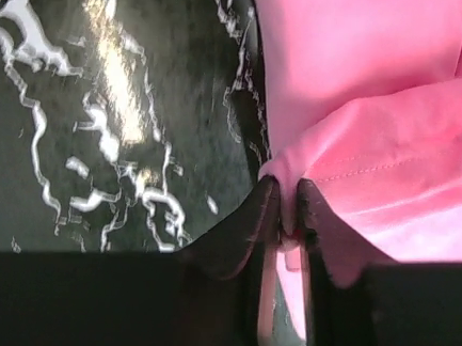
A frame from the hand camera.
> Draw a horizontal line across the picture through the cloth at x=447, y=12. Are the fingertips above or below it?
The fingertips appear below the cloth at x=447, y=12 in the picture.
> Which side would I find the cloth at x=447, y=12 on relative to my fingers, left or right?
Confirmed: right.
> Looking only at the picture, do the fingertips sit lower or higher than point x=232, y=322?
In the picture, the fingertips appear higher than point x=232, y=322.
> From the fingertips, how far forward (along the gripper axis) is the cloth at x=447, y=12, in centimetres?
7.3 cm in the pointing direction.
